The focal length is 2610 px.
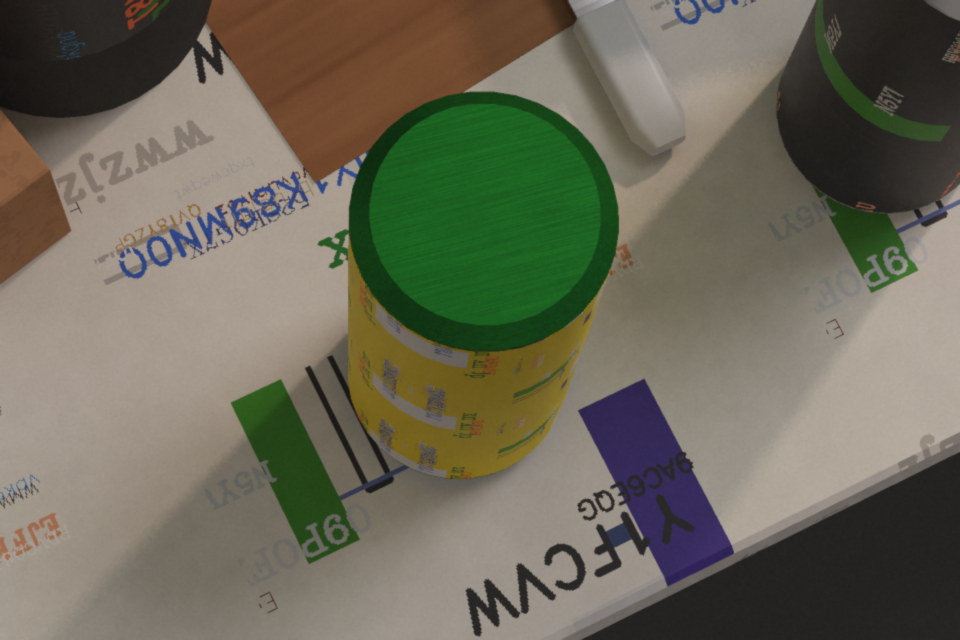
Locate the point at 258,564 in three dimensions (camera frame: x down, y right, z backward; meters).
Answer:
(0.058, -0.053, -0.621)

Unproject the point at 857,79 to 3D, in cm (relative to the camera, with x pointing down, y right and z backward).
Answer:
(-5.3, 8.4, -58.1)

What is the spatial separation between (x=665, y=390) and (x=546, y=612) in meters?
0.06

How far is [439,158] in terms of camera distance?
0.51 metres

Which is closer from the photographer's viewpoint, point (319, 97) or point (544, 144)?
point (544, 144)

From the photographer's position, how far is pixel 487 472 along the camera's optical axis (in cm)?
62.1

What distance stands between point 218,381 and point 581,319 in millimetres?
146

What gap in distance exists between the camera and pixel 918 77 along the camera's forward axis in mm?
560

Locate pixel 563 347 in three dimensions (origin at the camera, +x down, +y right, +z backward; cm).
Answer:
(0.6, 1.7, -52.6)

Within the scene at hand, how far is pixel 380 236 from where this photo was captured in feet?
1.65

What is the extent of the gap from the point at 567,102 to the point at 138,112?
4.21 inches

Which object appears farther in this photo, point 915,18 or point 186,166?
point 186,166

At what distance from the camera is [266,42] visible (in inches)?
25.77

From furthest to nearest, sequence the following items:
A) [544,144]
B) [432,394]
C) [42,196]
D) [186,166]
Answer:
[186,166] → [42,196] → [432,394] → [544,144]

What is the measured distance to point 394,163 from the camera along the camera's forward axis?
508mm

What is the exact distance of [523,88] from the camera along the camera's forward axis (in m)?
0.66

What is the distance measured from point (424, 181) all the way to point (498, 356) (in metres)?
0.04

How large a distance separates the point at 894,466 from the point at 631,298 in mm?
76

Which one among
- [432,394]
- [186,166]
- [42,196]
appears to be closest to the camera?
[432,394]

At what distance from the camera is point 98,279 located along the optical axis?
2.091ft

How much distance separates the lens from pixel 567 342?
0.53 metres

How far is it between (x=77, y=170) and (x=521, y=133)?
0.17 metres

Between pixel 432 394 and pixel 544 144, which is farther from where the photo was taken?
pixel 432 394
